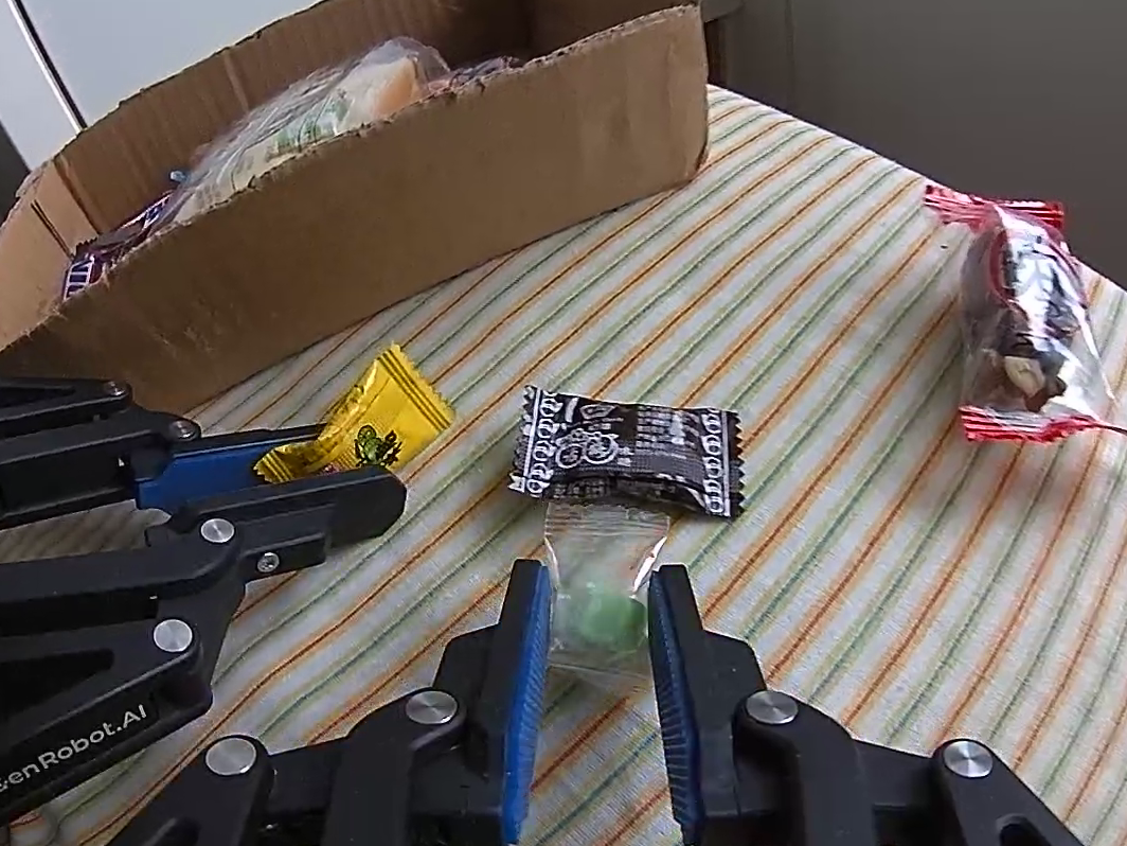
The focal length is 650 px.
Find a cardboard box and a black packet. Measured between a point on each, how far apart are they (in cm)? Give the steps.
Cardboard box: pixel (478, 171), depth ≈ 16.7 cm
Black packet: pixel (577, 448), depth ≈ 14.6 cm
Offset across the image ≈ 7.9 cm
Depth offset = 16.7 - 14.6 = 2.1 cm
Distance = √(offset across the image² + depth offset²) = √(7.9² + 2.1²) = 8.2 cm
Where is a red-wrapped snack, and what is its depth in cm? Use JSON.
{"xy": [1031, 353], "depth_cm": 12.8}
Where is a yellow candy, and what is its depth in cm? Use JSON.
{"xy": [389, 415], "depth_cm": 15.1}
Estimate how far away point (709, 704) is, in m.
0.081
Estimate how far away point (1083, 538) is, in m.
0.124
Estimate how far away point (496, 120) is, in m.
0.155
